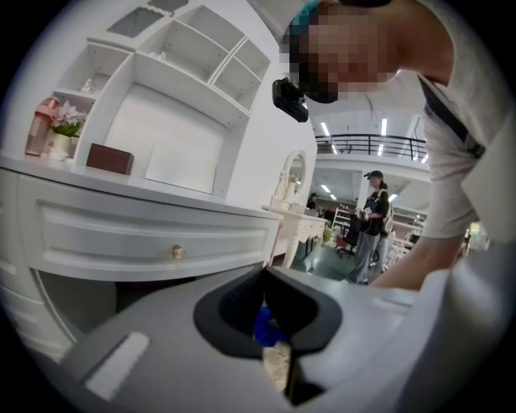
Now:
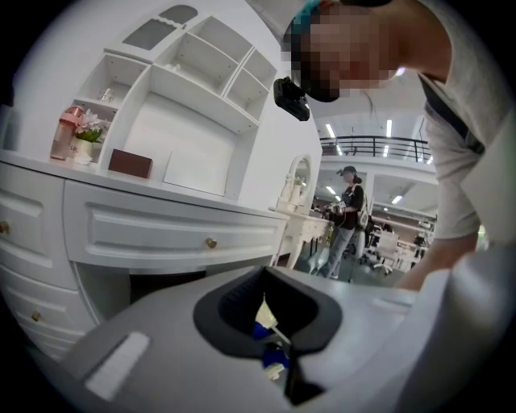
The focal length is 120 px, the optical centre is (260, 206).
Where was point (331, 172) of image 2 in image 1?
[326, 170]
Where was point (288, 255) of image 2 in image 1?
[283, 255]
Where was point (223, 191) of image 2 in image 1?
[211, 188]
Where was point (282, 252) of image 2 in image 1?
[276, 252]
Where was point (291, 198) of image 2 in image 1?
[285, 196]
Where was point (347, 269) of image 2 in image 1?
[342, 267]
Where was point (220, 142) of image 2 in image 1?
[208, 135]
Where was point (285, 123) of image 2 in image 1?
[279, 116]
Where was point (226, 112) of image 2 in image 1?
[214, 102]
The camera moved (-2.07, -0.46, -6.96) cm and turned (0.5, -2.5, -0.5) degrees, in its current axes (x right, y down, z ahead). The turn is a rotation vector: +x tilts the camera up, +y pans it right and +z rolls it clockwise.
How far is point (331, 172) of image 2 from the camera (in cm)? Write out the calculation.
In image 1: (326, 170)
Lens distortion: too large to triangulate
Estimated depth ≈ 385.1 cm
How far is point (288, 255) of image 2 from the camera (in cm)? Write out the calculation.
In image 1: (283, 255)
Lens distortion: small
With the camera's turn undone = (283, 255) rotated by (-0.5, 2.5, 0.5) degrees = (288, 257)
Disparity in y = 257 - 255 = 2 px, too small to triangulate
Estimated depth ≈ 174.3 cm
